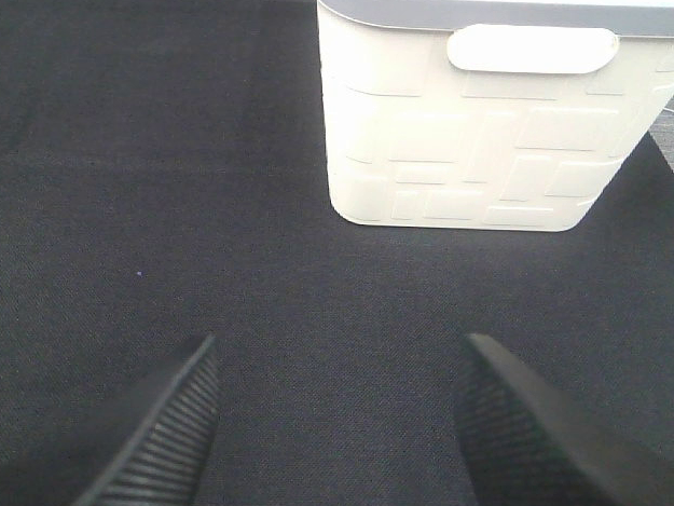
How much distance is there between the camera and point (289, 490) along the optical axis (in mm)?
324

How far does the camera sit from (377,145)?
0.364 metres

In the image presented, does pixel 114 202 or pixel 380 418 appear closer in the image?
pixel 380 418

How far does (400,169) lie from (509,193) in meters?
0.086

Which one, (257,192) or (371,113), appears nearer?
(371,113)

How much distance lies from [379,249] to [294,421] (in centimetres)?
15.1

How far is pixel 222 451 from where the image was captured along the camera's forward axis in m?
0.336

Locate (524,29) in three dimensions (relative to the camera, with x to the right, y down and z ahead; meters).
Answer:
(0.099, -0.118, 0.283)

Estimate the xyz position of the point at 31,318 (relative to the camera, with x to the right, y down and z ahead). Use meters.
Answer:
(-0.215, 0.046, 0.386)

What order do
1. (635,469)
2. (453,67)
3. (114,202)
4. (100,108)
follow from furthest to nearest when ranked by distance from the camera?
(100,108) > (114,202) > (453,67) > (635,469)

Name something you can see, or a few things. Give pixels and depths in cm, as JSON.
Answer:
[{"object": "white bin", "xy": [479, 111], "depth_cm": 33.5}]

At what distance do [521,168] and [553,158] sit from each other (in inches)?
0.85

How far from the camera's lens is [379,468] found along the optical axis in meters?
0.332

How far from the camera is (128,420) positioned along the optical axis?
0.091m

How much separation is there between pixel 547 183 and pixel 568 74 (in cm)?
9.8

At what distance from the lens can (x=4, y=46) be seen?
1.906ft

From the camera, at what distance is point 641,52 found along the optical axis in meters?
0.294

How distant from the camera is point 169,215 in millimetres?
448
